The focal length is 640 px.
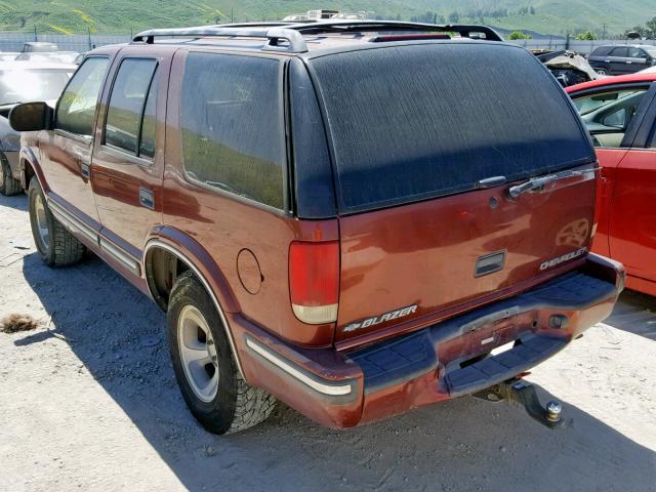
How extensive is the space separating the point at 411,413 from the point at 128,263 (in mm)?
1872

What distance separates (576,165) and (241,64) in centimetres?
170

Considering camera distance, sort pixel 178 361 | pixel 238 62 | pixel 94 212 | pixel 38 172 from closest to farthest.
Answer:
1. pixel 238 62
2. pixel 178 361
3. pixel 94 212
4. pixel 38 172

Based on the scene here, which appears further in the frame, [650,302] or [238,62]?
[650,302]

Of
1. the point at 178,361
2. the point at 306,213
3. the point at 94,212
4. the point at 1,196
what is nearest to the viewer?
the point at 306,213

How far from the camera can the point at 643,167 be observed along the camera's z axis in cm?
429

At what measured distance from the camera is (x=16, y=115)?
4570mm

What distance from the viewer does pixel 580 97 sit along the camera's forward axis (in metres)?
5.10

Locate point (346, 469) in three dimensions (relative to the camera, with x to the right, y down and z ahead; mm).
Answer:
(91, 1069, 3061)

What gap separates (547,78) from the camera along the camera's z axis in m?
3.28

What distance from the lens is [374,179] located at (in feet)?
8.10

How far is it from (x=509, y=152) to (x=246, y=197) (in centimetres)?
121

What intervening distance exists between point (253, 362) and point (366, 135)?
3.46ft

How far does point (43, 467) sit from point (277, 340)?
56.7 inches

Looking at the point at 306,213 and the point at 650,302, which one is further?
the point at 650,302

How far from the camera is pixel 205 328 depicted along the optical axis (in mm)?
3150

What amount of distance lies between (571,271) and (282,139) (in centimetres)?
178

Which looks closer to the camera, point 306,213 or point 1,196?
point 306,213

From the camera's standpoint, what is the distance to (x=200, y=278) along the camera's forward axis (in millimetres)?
2947

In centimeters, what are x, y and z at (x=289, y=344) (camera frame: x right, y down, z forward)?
(-15, 39, 254)

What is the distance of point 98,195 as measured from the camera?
4074 mm

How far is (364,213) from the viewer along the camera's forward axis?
2.42 metres

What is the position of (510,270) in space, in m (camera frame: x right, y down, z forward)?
(0.85, 0.11, 2.97)
